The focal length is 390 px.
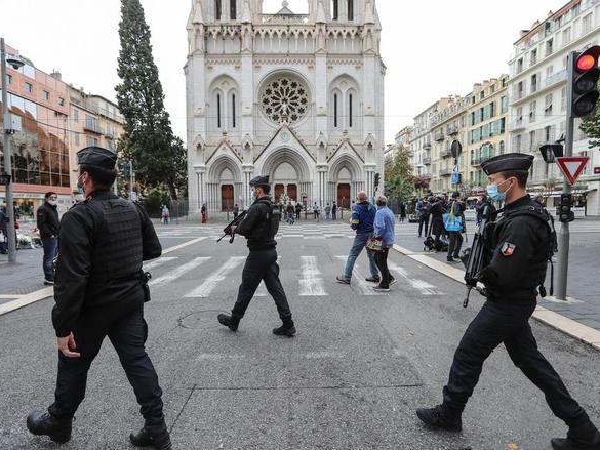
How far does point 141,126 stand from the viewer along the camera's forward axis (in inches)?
1593

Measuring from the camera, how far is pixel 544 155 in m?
6.97

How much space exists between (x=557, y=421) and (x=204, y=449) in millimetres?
2562

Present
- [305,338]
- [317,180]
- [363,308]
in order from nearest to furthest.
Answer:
[305,338], [363,308], [317,180]

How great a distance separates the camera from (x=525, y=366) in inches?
105

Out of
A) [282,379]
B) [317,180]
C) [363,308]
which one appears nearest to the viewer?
[282,379]

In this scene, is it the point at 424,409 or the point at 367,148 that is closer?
the point at 424,409

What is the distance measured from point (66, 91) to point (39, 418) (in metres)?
54.9

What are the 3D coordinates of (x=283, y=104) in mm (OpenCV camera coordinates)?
(-1634, -11964, 38791)

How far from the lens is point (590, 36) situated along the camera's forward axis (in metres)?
36.7

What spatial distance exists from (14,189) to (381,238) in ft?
139

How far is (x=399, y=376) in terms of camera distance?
366 centimetres

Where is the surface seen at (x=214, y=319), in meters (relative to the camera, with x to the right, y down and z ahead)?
(-1.20, 1.33, 5.52)

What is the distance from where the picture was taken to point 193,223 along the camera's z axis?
33037 mm

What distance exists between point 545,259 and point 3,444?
3.85m

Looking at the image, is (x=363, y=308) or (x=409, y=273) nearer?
(x=363, y=308)

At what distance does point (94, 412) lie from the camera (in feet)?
9.98

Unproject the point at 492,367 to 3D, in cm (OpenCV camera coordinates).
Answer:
(188, 139, 387)

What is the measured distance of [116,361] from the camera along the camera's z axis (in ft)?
13.2

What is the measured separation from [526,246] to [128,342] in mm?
2624

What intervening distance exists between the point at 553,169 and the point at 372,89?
68.9 ft

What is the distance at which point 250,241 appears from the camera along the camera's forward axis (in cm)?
476
